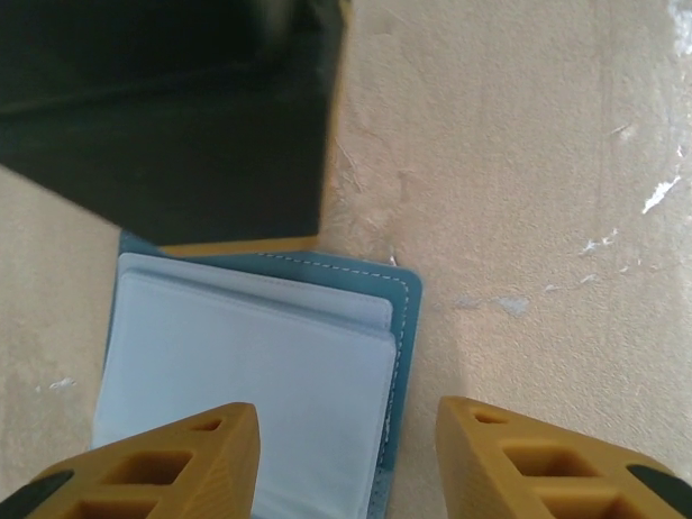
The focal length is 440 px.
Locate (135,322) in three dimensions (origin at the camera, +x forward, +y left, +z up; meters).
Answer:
(0.145, 0.070, -0.021)

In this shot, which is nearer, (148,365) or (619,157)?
(619,157)

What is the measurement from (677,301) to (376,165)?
0.085 metres

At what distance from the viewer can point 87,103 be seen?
0.059 metres

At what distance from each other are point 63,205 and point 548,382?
0.175 m

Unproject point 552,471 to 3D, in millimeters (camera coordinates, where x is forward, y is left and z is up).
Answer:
(74, -35, -36)

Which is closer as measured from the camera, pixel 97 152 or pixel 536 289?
pixel 97 152

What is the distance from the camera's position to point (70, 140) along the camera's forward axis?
0.063 meters

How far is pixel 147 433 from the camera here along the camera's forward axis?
0.076 m

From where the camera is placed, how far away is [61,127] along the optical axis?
0.062 m

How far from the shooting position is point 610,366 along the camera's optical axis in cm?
11.2

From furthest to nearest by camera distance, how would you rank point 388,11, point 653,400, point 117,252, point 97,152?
point 117,252 → point 388,11 → point 653,400 → point 97,152

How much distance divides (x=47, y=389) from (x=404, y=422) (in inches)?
5.31

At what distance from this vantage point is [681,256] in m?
0.108

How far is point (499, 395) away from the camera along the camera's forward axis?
0.391ft

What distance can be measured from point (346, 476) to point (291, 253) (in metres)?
0.067

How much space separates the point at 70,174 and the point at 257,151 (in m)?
0.033

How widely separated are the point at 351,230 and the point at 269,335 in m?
0.040

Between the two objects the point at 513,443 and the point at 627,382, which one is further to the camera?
the point at 627,382

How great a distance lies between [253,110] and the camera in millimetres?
56

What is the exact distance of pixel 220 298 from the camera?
0.136 meters

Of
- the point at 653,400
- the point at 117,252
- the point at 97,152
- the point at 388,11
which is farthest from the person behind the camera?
the point at 117,252

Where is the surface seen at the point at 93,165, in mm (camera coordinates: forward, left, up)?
(67, 39, 15)
